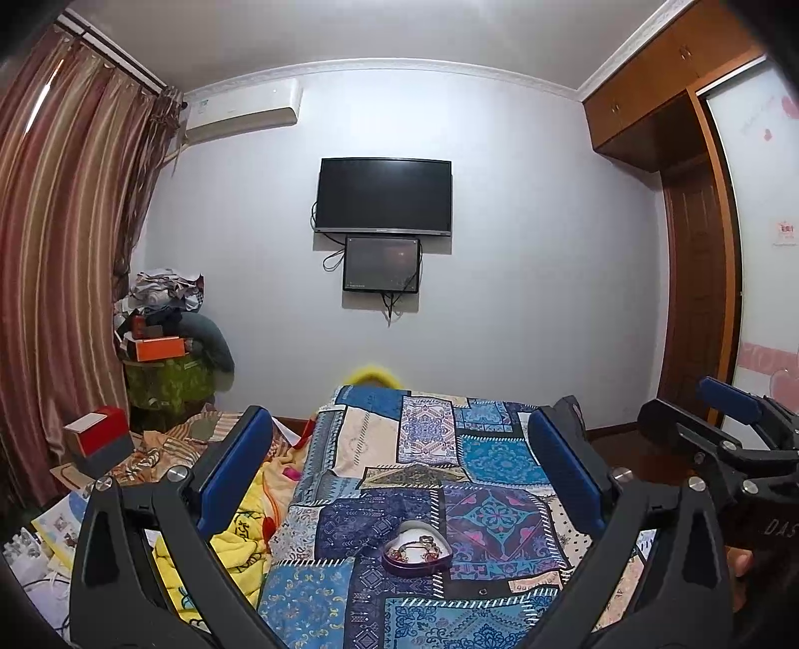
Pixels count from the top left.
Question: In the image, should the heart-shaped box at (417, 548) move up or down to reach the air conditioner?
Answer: Up

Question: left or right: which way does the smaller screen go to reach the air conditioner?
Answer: Left

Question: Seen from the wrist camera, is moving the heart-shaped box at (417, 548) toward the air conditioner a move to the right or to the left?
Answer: Left

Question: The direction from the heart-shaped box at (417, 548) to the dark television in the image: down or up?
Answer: Up

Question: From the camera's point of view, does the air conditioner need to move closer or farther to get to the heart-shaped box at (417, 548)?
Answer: Closer

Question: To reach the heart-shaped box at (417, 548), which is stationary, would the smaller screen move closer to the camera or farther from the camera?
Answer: Closer

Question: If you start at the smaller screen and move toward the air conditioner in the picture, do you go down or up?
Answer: Up

